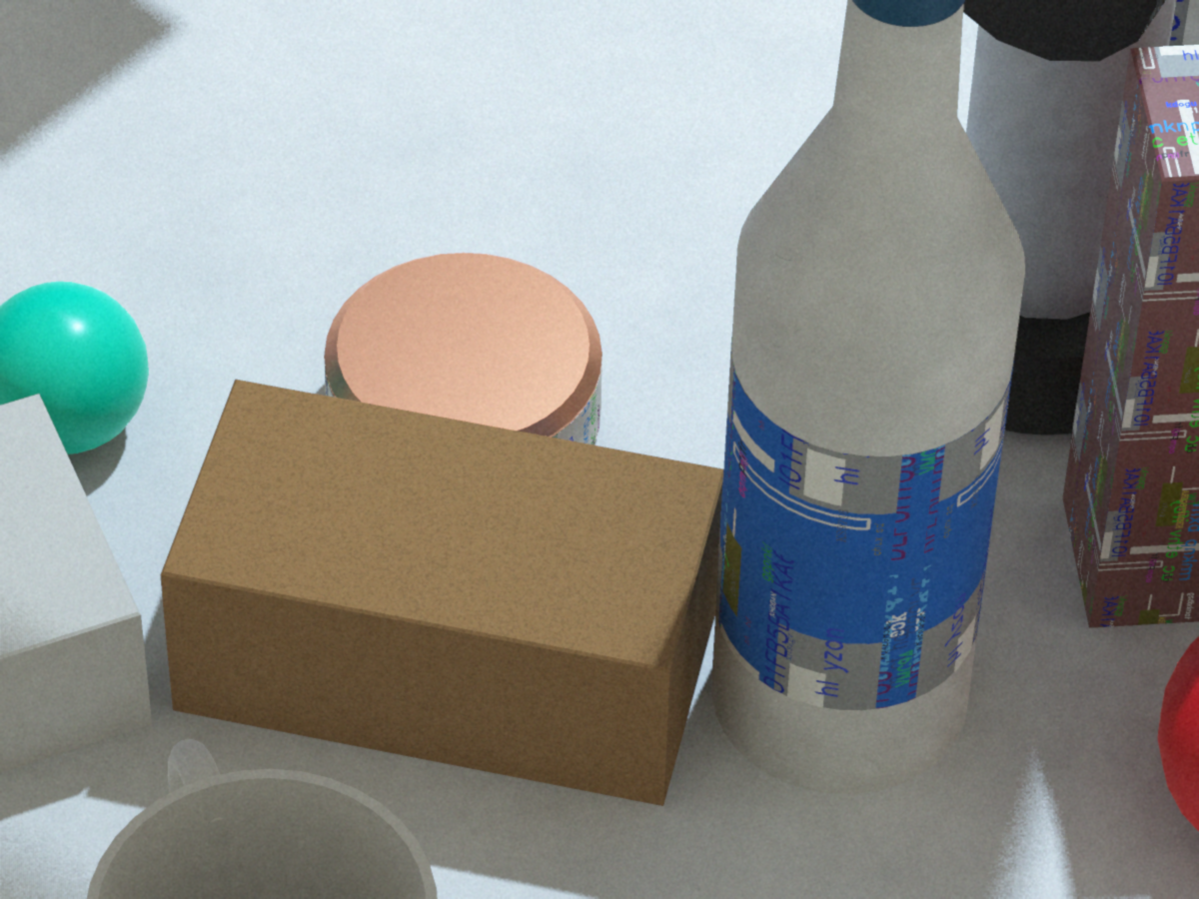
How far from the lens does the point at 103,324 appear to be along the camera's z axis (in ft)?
4.316

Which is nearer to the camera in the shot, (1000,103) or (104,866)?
(104,866)

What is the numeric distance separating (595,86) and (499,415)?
0.600 ft

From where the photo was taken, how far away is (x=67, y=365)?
1307mm

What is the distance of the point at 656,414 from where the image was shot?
1.361 m

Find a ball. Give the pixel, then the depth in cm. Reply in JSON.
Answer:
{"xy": [73, 360], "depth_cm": 130.8}

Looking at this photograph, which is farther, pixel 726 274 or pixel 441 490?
pixel 726 274

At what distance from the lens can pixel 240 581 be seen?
1.231 m

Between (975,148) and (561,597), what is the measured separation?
0.199 metres

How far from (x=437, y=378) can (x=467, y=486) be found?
75 millimetres

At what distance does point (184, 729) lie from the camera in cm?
127.7

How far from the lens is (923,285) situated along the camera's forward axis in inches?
43.97

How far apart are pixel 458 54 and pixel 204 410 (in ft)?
0.580

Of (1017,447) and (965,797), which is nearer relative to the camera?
(965,797)

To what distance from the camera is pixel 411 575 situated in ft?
4.047

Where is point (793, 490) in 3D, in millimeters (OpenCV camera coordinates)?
(52, 11, 1173)

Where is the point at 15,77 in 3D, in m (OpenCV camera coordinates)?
(-0.194, -0.124, 1.453)

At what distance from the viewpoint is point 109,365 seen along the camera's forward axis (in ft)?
4.308
